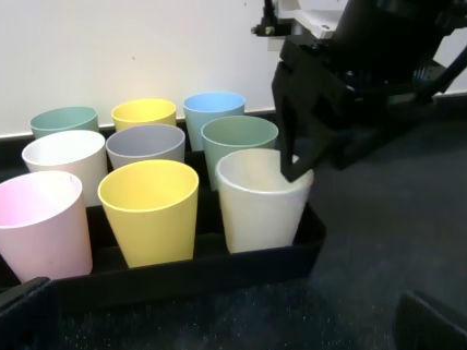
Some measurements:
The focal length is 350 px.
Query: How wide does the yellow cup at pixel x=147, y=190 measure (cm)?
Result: about 6.2 centimeters
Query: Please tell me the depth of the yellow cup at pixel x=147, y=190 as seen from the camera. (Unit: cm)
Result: about 29.0 centimeters
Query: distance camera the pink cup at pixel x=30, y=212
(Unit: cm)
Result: about 28.3 centimeters
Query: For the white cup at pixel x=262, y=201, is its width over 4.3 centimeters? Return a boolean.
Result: true
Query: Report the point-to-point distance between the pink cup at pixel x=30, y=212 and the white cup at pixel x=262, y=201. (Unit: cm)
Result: about 18.4 centimeters
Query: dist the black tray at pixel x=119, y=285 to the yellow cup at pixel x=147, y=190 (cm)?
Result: about 7.8 centimeters
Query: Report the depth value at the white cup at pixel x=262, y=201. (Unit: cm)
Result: about 25.0 centimeters
